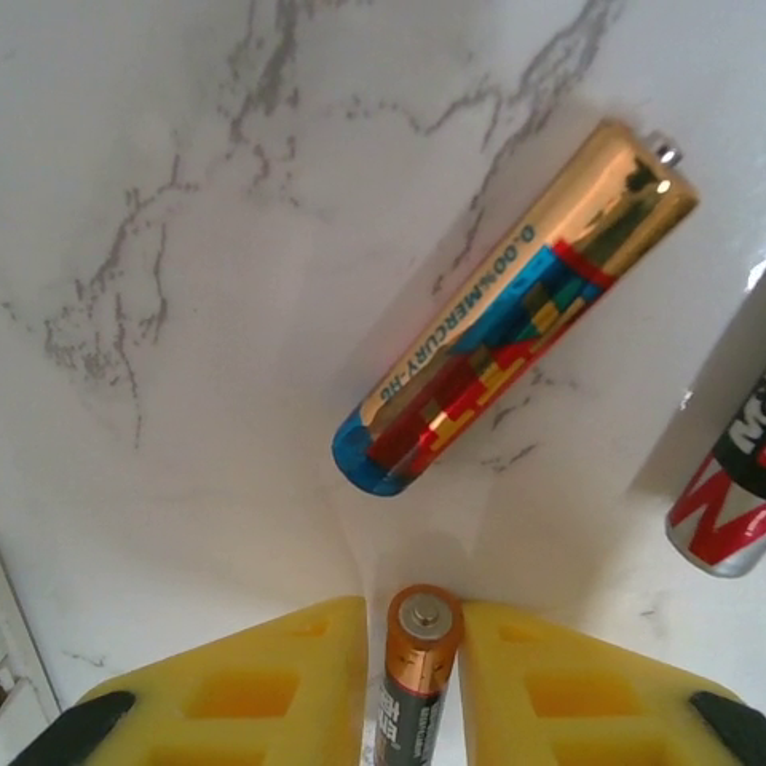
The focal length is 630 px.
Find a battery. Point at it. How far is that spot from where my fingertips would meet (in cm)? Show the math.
Where the fingertips would meet: pixel (415, 630), depth ≈ 9.3 cm
Battery: pixel (619, 195), depth ≈ 4.6 cm
Forward = object depth - fingertip depth = 4.6 - 9.3 = -4.7 cm
Right of the fingertips ≈ 1.5 cm
Down from the fingertips ≈ -5.0 cm
Distance = √(forward² + right² + down²) = √((-4.7)² + 1.5² + (-5.0)²) = 7.0 cm
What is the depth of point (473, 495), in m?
0.08
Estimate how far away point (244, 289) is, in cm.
6.6
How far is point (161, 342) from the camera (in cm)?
7.2
